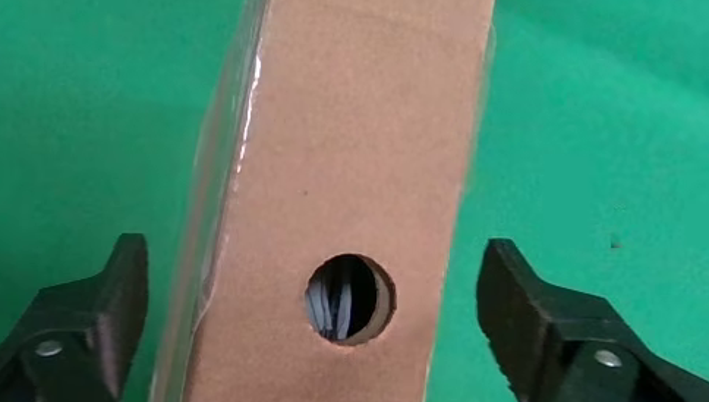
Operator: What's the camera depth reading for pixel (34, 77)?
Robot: 38 centimetres or so.
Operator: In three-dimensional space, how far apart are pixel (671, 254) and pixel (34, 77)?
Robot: Straight line: 43 centimetres.
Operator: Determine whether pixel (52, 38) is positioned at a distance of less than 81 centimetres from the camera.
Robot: Yes
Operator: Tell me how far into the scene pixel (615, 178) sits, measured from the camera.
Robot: Looks like 45 centimetres.
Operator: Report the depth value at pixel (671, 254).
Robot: It's roughly 46 centimetres from the lens.
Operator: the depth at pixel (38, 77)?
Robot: I'd estimate 38 centimetres.
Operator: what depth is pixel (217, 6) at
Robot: 40 centimetres.
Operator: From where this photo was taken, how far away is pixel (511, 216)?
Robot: Pixel (511, 216) sits about 43 centimetres away.
